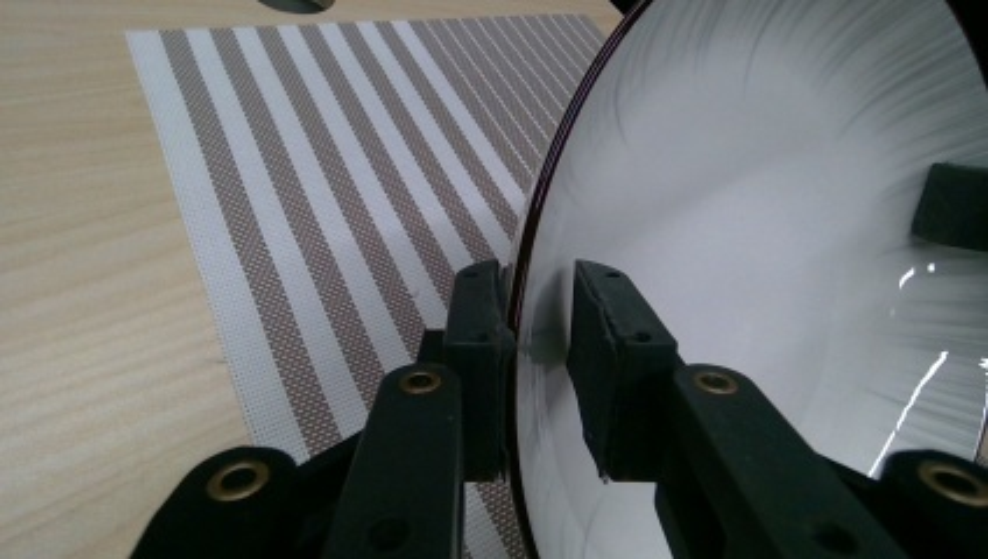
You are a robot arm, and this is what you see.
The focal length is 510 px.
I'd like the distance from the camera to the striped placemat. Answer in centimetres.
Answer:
22.9 cm.
